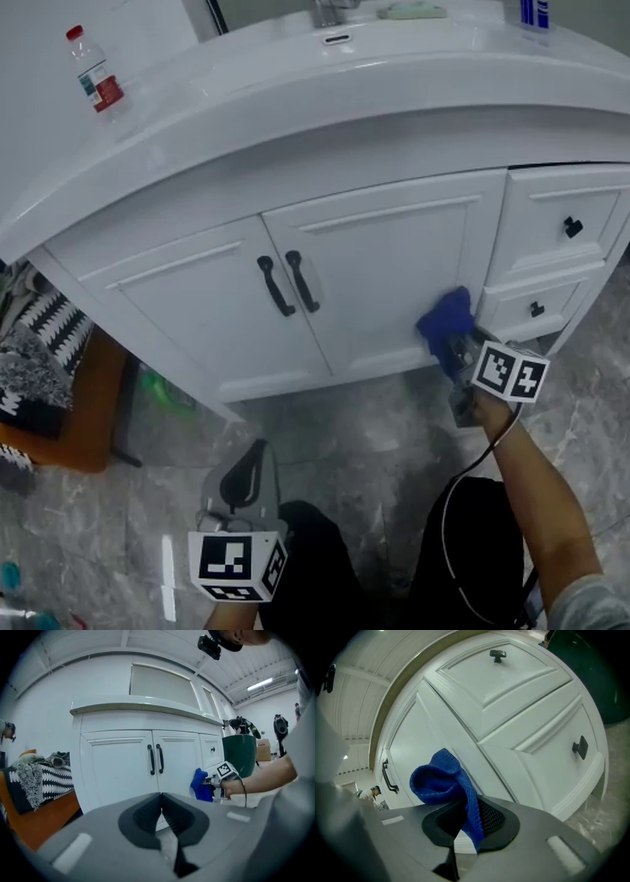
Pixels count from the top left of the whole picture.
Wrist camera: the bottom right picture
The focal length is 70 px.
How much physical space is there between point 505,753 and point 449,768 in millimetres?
75

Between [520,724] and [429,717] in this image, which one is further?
[429,717]

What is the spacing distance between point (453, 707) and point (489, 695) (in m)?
0.06

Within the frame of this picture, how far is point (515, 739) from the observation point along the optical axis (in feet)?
0.28

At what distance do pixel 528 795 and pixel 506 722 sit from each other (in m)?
0.11

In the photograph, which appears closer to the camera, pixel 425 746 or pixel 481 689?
pixel 481 689

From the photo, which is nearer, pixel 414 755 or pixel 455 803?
pixel 455 803

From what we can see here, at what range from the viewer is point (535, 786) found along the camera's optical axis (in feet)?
0.27

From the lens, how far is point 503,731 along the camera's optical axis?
0.287ft

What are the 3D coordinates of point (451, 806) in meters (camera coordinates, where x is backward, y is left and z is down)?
(-0.071, 0.024, 0.055)

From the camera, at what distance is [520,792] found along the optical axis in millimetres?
88

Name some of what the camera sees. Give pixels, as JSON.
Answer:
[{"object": "blue knitted cloth", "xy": [440, 780]}]

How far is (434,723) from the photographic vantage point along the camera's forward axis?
0.371 ft

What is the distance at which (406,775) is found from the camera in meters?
0.15

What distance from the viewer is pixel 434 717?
0.11 meters

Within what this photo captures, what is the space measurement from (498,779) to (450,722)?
0.11 metres

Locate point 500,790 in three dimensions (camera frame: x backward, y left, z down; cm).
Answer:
(-9.5, -3.9, 4.6)

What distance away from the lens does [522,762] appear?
0.09m
